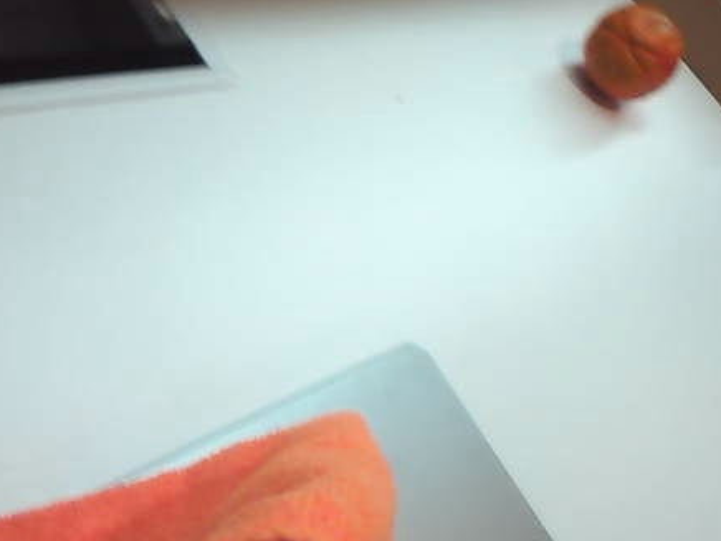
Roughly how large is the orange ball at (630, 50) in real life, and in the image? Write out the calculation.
Actual size ≈ 7.3 cm
Endpoints: (600, 20), (664, 84)
Size in the image = √((664 - 600)² + (84 - 20)²) = 91 px
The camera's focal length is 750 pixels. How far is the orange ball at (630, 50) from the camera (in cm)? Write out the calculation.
Depth = focal length × actual size / size in the image = 750 × 7.3 / 91 = 60.2 cm
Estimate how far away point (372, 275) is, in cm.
39.3
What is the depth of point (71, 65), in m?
0.372
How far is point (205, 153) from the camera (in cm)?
38.3
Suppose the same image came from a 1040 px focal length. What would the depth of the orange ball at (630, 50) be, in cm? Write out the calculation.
Depth = focal length × actual size / size in the image = 1040 × 7.3 / 91 = 83.4 cm
